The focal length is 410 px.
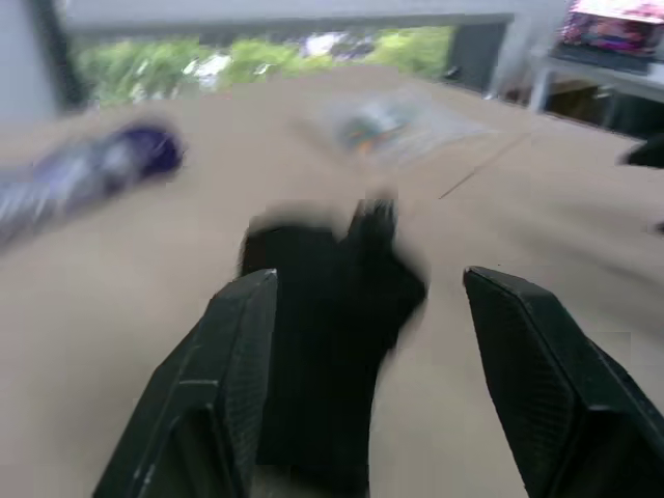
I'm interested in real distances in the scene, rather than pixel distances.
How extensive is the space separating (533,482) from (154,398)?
0.065 metres

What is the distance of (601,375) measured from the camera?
2.42 inches

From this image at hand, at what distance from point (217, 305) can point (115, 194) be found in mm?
299

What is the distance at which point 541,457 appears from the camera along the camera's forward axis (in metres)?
0.067

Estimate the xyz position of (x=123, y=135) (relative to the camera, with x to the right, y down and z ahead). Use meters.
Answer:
(-0.166, -0.092, 0.321)

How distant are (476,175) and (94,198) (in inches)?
13.70

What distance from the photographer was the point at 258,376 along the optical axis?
0.078 metres

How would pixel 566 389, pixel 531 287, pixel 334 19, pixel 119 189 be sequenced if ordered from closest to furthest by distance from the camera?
pixel 566 389 → pixel 531 287 → pixel 119 189 → pixel 334 19

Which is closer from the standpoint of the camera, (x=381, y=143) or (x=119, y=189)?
(x=119, y=189)

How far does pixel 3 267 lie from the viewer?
25.5cm

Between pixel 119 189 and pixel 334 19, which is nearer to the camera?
pixel 119 189

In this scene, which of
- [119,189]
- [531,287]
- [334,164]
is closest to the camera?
[531,287]

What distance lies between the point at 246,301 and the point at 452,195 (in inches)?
13.12

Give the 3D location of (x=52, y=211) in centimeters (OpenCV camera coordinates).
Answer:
(-19.6, -2.8, 28.3)

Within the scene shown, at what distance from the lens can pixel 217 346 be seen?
67 millimetres

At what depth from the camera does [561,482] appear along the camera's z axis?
0.212 feet

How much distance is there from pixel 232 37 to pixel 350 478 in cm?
83.4

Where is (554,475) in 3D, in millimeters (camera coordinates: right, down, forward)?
(36, 36, 65)

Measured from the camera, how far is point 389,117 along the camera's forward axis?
477mm

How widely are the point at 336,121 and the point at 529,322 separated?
1.384 ft

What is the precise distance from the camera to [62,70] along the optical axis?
23.74 inches

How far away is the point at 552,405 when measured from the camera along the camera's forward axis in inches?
2.52

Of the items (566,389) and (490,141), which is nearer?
(566,389)
